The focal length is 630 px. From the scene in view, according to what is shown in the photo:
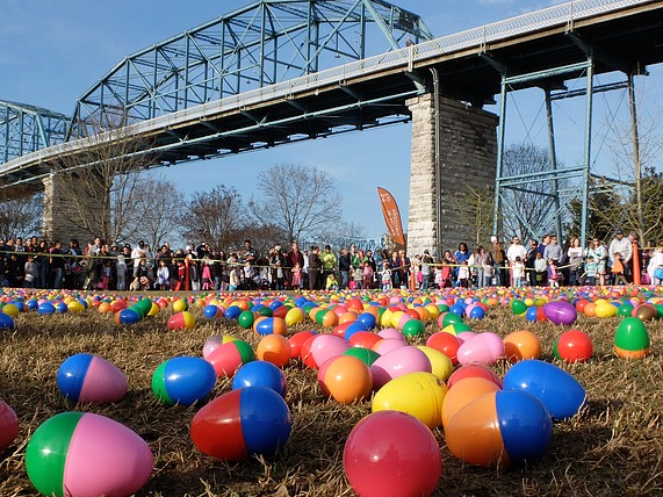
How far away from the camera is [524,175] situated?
25404mm

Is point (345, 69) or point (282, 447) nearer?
point (282, 447)

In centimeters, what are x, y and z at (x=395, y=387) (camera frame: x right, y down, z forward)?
(29, 62, 282)

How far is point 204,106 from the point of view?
1490 inches

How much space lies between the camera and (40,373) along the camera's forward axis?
3.87 meters

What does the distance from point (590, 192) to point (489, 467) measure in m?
24.6

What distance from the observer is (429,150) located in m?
27.2

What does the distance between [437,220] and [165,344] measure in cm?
2195

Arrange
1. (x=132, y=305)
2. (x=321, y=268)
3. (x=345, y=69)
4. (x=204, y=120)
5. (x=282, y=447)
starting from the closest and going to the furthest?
1. (x=282, y=447)
2. (x=132, y=305)
3. (x=321, y=268)
4. (x=345, y=69)
5. (x=204, y=120)

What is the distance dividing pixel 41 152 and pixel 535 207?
1505 inches

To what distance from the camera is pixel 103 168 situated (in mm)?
33728

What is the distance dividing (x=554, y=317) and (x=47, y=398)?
5.41 meters

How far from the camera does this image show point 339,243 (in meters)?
51.2

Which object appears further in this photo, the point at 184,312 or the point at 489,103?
the point at 489,103

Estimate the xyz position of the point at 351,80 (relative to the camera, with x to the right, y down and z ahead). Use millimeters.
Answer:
(885, -7643, 29429)

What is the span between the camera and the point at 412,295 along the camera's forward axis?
38.6 feet

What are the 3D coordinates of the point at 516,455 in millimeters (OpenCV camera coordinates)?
(663, 746, 2262)

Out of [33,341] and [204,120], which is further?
[204,120]

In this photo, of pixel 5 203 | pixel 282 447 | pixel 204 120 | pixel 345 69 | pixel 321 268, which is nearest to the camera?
pixel 282 447

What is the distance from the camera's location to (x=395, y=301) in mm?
9345

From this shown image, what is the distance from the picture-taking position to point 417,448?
1.89m

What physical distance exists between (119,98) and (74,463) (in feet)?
241

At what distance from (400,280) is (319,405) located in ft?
66.2
